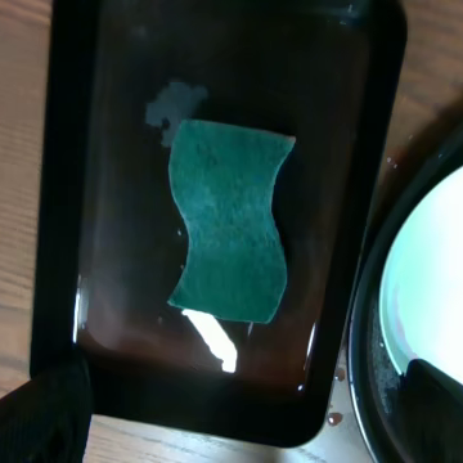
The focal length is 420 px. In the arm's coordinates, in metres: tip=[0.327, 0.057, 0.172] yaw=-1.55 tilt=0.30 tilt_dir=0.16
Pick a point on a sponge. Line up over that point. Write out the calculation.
Sponge: at (226, 158)
Spot straight below the gripper: (254, 247)
Gap right in the picture ≈ -0.016 m
Gap up in the picture ≈ 0.052 m
Picture right, in the arm's axes = (cos(yaw), sin(yaw)) = (cos(-1.55), sin(-1.55)) = (0.021, -1.000)
Picture up, in the arm's axes = (-sin(yaw), cos(yaw)) = (1.000, 0.021)
Move = gap right × picture right + gap up × picture up = -0.016 × (0.021, -1.000) + 0.052 × (1.000, 0.021) = (0.052, 0.017) m
Goal = tip + move = (0.327, 0.057) + (0.052, 0.017) = (0.379, 0.074) m
Length of the move = √(0.052² + 0.017²) = 0.055 m
Lined up before moving (within 0.02 m)? 0.055 ≥ 0.02, so no
